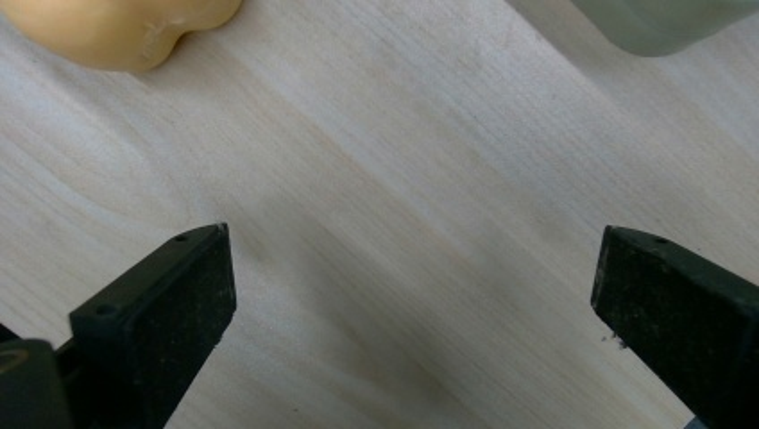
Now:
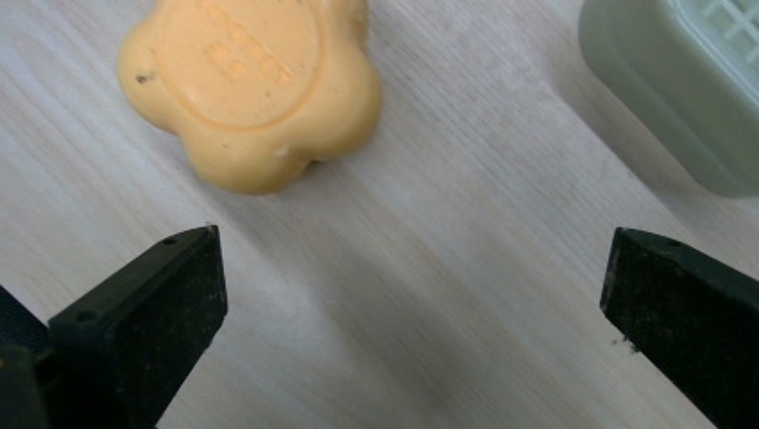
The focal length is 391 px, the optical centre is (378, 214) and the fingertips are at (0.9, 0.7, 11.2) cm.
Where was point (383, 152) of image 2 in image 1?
[265, 29]
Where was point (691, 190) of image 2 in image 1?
[605, 50]
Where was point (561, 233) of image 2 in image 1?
[469, 107]
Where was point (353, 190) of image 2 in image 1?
[237, 74]
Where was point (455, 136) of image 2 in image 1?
[343, 6]
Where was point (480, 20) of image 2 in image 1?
out of view
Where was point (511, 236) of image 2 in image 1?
[414, 114]
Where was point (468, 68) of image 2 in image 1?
out of view
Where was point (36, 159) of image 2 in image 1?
out of view
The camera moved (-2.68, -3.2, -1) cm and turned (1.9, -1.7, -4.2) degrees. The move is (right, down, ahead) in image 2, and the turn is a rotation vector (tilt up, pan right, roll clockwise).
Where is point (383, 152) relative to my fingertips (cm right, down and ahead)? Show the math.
In image 1: (265, 29)
Lens distortion: small
With the camera's turn undone = (265, 29) rotated by (-1.9, 1.7, 4.2) degrees = (292, 39)
Parallax in y = 39 - 152 = -113 px
Pixels from centre = 39 - 214 = -175 px
Depth = (focal length · move down - pixels from centre · move ahead) / parallax = (391 · (-3.2) - (-175) · (-1)) / (-113) = (-1251.2 - 175) / (-113) = -1426.2 / (-113) = 12.6 cm
Right of the camera = (x - centre x) · depth / focal length = (383 - 378) · 12.6 / 391 = 0.2 cm
Down from the camera = (y - centre y) · depth / focal length = (152 - 214) · 12.6 / 391 = -2.0 cm
Offset = (right, down, depth) - fingertips = (0.2, -2.0, 12.6) - (0.9, 0.7, 11.2) = (-0.7, -2.7, 1.4) cm
Between the fingers? no
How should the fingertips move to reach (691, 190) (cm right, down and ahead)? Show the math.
In image 1: (605, 50)
Lens distortion: small
With the camera's turn undone = (605, 50) rotated by (-1.9, 1.7, 4.2) degrees = (629, 80)
Parallax in y = 80 - 190 = -110 px
Pixels from centre = 80 - 214 = -134 px
Depth = (focal length · move down - pixels from centre · move ahead) / parallax = (391 · (-3.2) - (-134) · (-1)) / (-110) = (-1251.2 - 134) / (-110) = -1385.2 / (-110) = 12.6 cm
Right of the camera = (x - centre x) · depth / focal length = (691 - 378) · 12.6 / 391 = 10.1 cm
Down from the camera = (y - centre y) · depth / focal length = (190 - 214) · 12.6 / 391 = -0.8 cm
Offset = (right, down, depth) - fingertips = (10.1, -0.8, 12.6) - (0.9, 0.7, 11.2) = (9.2, -1.5, 1.4) cm
Between the fingers? no
